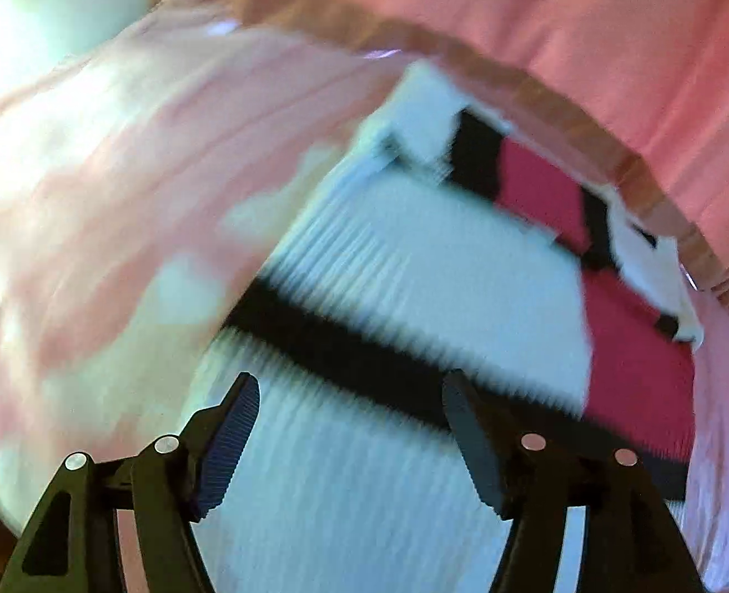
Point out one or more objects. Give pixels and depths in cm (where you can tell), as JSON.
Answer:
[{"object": "pink-and-white sheet", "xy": [100, 174], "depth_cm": 18.2}, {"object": "knitted sweater", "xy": [406, 258], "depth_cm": 21.6}, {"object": "pink curtain", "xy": [572, 8]}]

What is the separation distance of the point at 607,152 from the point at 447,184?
356 mm

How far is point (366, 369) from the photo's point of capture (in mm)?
174

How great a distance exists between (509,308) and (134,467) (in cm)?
22.7

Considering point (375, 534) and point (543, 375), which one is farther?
point (543, 375)

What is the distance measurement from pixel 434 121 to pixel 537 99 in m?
0.219

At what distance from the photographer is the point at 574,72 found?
318 millimetres

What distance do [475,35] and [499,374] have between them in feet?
1.290

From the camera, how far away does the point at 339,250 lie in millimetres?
203

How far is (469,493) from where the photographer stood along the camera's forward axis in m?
0.158

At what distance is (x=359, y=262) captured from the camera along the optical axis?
20.4 cm

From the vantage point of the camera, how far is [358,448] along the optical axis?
154mm

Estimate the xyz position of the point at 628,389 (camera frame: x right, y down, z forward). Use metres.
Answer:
(0.233, 0.084, 0.229)

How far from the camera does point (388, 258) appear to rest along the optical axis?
212mm

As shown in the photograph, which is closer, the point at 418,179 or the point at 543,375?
the point at 543,375

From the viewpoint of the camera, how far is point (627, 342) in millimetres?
256

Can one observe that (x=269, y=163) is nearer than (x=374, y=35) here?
Yes

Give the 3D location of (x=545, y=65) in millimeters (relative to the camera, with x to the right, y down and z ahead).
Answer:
(243, -298, 330)
